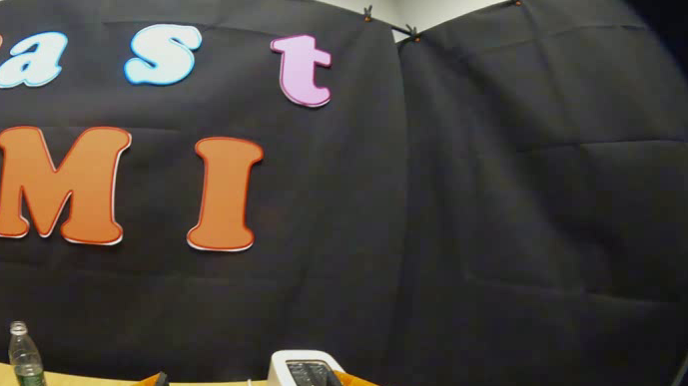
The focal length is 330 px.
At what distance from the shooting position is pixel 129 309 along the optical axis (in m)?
0.536

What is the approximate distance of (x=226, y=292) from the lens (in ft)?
2.183

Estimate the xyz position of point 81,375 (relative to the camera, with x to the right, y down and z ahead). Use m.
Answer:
(-0.573, 0.473, 0.425)

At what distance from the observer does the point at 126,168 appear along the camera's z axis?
577 mm

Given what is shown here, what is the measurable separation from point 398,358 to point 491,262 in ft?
1.412

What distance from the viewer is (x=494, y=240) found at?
77.8cm

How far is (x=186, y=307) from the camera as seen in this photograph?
1.999 ft

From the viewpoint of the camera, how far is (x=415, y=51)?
3.639 ft

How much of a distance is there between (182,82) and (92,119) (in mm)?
244

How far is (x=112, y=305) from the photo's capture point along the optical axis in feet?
1.691

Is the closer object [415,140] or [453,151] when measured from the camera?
[453,151]

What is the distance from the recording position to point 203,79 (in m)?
0.706

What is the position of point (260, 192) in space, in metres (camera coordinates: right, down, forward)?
(-0.199, -0.004, 0.746)

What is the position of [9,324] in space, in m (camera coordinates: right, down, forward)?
(-0.733, 0.321, 0.354)

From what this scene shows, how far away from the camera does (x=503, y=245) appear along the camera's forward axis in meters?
0.757

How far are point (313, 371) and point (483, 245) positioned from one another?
57.2 cm

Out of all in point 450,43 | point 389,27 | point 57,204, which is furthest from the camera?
point 389,27

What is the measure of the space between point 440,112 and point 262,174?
24.62 inches

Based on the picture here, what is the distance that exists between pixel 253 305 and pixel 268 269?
0.351 ft

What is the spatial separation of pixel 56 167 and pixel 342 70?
0.852 metres

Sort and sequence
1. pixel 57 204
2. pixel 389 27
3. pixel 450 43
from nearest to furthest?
pixel 57 204
pixel 450 43
pixel 389 27

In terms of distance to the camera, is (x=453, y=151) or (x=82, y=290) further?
(x=453, y=151)

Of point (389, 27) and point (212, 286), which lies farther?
point (389, 27)
